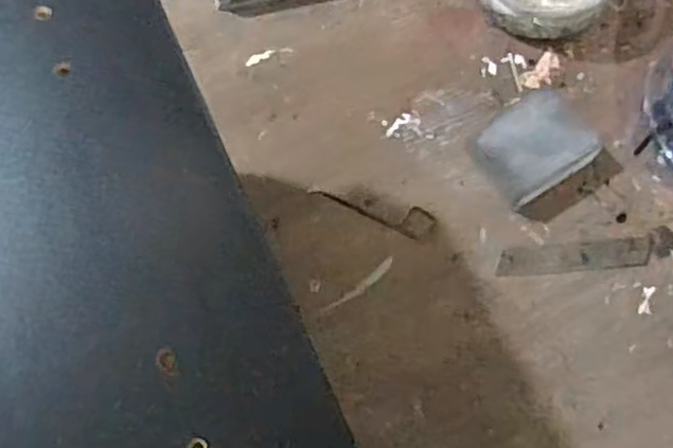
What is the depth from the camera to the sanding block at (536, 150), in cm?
48.9
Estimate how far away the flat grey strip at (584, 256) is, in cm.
47.0
